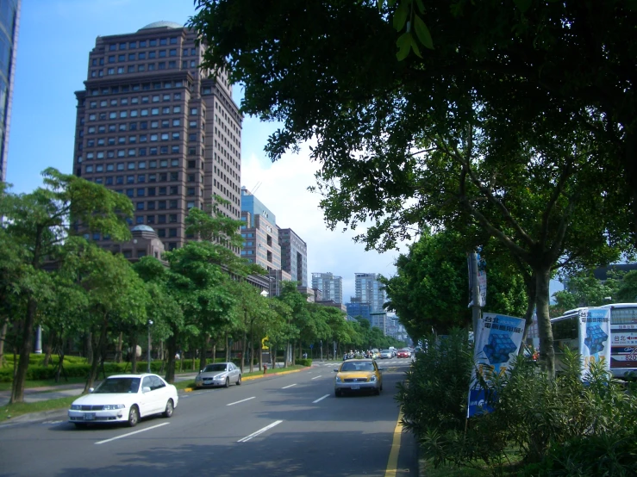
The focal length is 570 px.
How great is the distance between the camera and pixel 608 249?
11617 mm

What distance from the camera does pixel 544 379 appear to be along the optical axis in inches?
253

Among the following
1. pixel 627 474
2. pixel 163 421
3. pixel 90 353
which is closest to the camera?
pixel 627 474

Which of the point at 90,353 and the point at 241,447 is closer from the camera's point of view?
the point at 241,447

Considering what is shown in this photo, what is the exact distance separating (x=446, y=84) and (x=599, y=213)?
4.31 metres

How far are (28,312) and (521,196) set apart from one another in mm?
15739

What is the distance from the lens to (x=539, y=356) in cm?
869

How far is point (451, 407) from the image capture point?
7.82 m

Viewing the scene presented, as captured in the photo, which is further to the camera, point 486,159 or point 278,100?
point 486,159

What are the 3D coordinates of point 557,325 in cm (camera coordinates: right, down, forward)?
(1008, 369, 2412)

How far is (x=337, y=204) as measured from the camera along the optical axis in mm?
11953

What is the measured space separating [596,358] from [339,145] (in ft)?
45.6

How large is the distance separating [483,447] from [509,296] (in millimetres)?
18652

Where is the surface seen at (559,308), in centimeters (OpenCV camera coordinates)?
(2103, 612, 4978)

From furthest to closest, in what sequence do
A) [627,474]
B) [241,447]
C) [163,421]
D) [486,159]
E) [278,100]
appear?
[163,421]
[241,447]
[486,159]
[278,100]
[627,474]

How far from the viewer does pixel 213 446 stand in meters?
11.5

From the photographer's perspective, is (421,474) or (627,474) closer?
(627,474)

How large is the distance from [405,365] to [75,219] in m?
43.8

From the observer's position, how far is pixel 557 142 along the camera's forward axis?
8.02 m

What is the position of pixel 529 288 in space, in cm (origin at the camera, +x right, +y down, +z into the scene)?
(376, 90, 1017)

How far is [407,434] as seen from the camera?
1284 centimetres

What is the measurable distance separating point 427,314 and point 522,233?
1867 cm

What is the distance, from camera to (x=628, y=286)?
1646 inches
